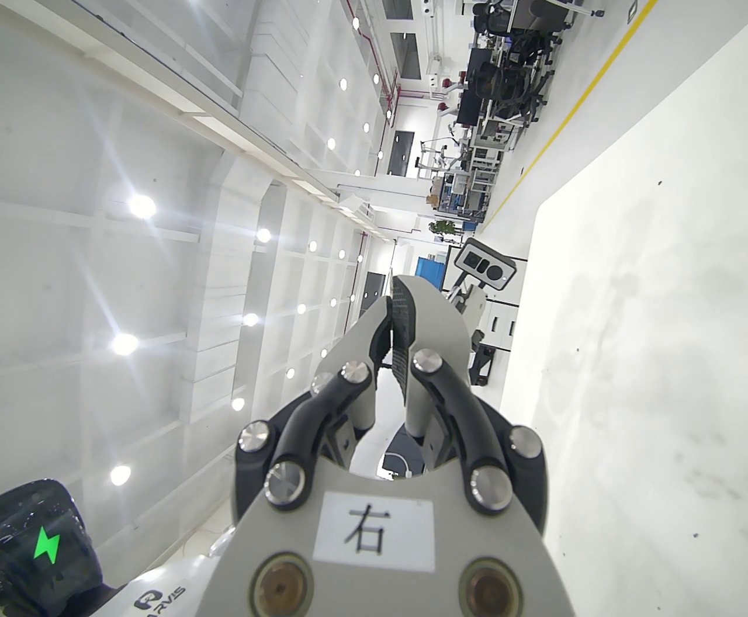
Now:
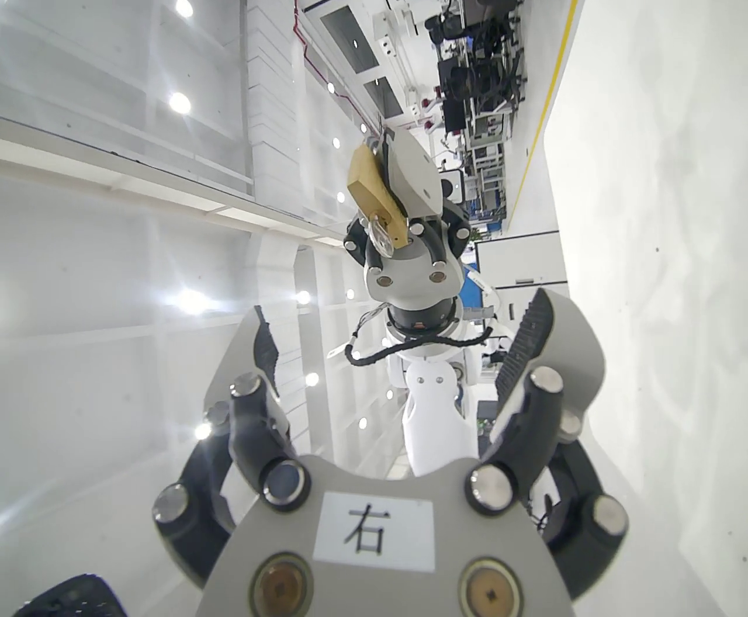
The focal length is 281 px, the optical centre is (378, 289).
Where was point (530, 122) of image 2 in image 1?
[535, 143]
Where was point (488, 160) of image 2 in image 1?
[485, 162]
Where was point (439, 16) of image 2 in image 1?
[489, 6]
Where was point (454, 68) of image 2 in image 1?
[485, 63]
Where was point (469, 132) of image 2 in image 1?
[478, 130]
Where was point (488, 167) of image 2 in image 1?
[483, 169]
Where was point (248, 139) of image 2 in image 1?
[249, 46]
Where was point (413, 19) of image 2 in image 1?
out of view
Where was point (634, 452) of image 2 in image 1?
hidden
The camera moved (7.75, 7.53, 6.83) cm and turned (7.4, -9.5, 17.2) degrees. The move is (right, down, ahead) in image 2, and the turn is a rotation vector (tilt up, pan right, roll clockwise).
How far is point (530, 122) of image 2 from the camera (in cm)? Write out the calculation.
Same point in image 1: (535, 143)
Lens distortion: small
Corrected for the turn = (535, 143) rotated by (-7.4, 9.5, -17.2) degrees = (539, 128)
Disparity in x = 539 − 530 = 9 px, too small to triangulate
Depth by eye ≈ 359.5 cm
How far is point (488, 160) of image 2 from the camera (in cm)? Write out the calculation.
Same point in image 1: (485, 162)
Lens distortion: small
Corrected for the turn = (485, 162) rotated by (-7.4, 9.5, -17.2) degrees = (495, 164)
Disparity in x = 495 − 488 = 7 px, too small to triangulate
Depth by eye ≈ 576.5 cm
